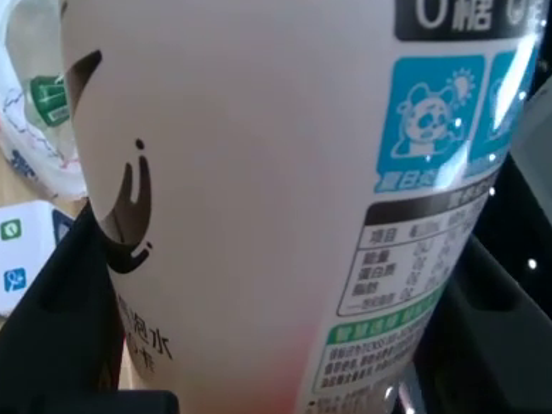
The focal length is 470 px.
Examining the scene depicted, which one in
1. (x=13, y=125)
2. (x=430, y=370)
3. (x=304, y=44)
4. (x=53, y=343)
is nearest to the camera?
(x=304, y=44)

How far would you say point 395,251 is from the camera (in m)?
0.07

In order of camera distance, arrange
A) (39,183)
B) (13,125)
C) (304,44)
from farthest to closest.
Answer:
(39,183), (13,125), (304,44)

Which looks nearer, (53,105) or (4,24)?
(4,24)

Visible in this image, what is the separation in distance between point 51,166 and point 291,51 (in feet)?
1.66

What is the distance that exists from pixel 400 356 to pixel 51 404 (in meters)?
0.06

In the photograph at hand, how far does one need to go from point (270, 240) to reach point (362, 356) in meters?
0.03

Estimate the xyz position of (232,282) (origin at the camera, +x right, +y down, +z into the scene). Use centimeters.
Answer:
(-0.6, 1.1, 6.5)

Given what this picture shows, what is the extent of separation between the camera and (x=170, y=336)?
0.07m

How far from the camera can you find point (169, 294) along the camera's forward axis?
2.73 inches

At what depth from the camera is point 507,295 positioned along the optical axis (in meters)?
0.09

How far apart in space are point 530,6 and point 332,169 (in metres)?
0.03

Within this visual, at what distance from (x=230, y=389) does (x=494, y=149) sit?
0.05 metres

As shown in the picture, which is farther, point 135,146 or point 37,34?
point 37,34

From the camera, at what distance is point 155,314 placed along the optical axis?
7.3 centimetres

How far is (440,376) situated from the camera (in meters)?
0.09

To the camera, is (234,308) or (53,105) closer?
(234,308)

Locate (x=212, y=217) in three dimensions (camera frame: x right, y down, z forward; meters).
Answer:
(-0.008, 0.001, 0.060)

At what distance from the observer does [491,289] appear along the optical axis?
9.1 centimetres

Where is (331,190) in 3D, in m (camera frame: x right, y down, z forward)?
(0.007, -0.002, 0.058)

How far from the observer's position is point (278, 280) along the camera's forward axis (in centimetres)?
6.5

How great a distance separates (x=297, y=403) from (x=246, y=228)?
0.119 feet

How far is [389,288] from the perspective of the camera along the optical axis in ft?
0.23
